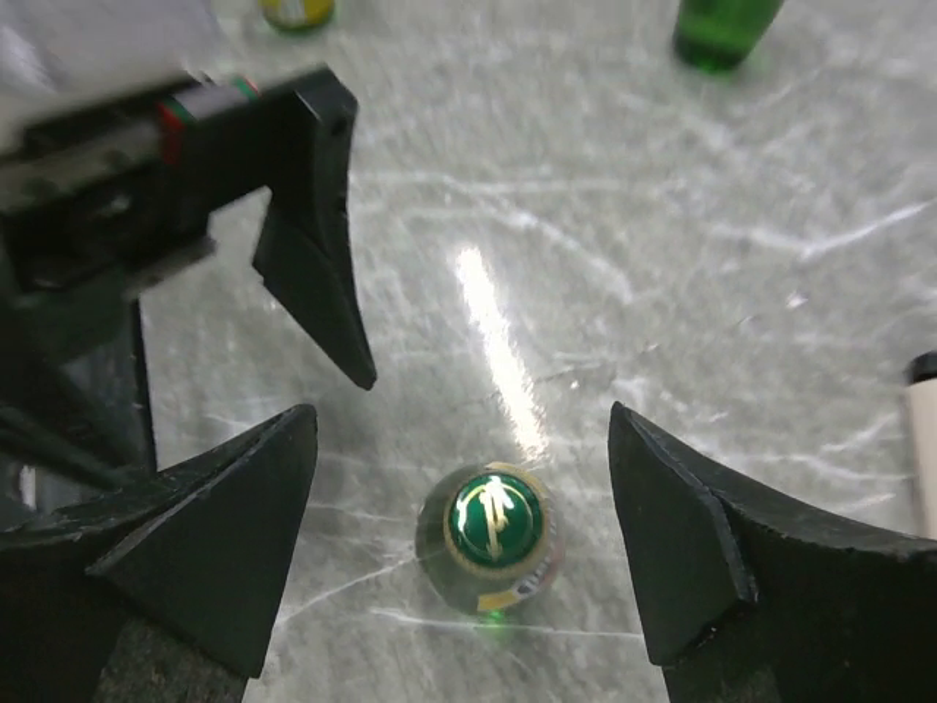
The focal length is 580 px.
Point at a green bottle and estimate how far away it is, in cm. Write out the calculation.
Location: (718, 32)
Edge pixels: (674, 35), (762, 35)
Size in pixels = 762 - 674 = 88 px
Actual size ≈ 6.2 cm
Distance from the camera = focal length * actual size / size in pixels = 580 * 6.2 / 88 = 40.9 cm
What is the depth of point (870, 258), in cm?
38.6
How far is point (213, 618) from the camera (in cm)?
9.3
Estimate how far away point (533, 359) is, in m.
0.363
